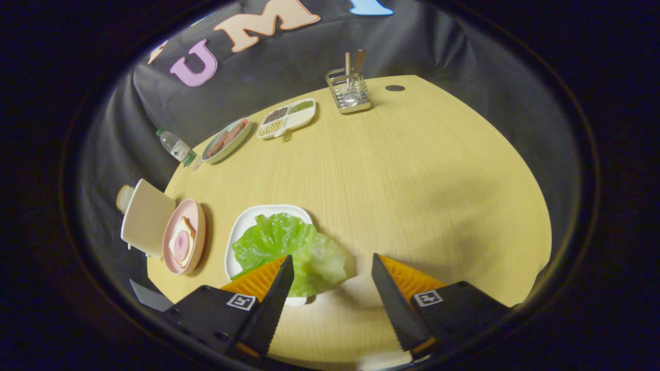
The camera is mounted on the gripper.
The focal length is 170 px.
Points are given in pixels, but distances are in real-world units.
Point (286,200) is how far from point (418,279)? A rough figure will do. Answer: Around 20 centimeters.
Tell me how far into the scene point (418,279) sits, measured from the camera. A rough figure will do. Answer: About 9 centimeters.
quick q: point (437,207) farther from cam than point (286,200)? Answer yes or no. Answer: no
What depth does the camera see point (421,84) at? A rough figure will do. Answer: About 38 centimeters from the camera.
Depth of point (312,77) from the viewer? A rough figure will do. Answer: It's roughly 54 centimeters from the lens.
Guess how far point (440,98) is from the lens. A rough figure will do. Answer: Around 31 centimeters.
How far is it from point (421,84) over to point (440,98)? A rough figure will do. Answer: Approximately 14 centimeters.
